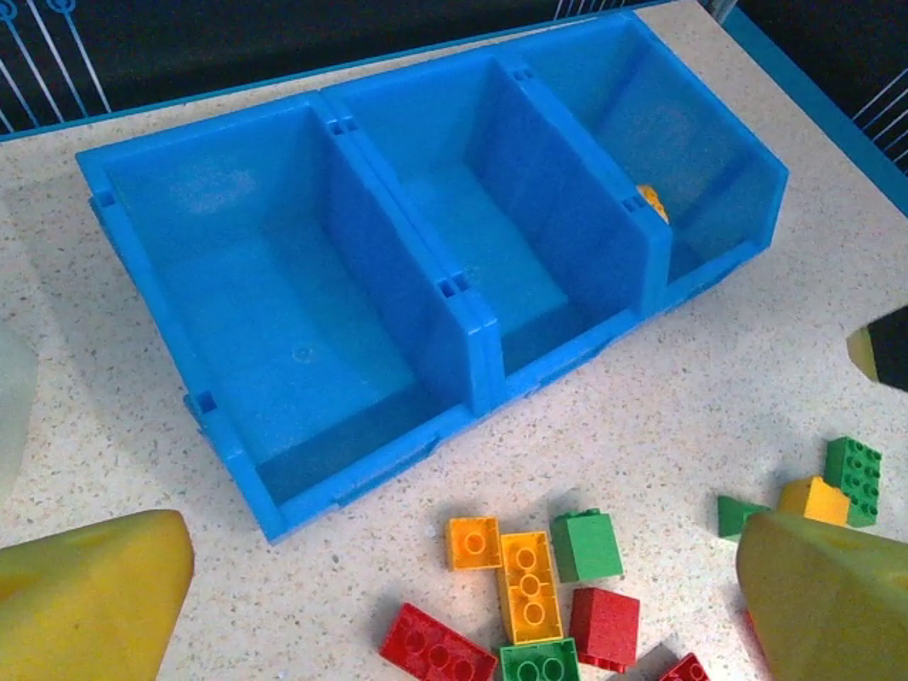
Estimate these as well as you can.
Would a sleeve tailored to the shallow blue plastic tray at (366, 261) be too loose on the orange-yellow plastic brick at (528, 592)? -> yes
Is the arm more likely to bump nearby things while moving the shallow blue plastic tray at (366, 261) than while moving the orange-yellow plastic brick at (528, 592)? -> yes
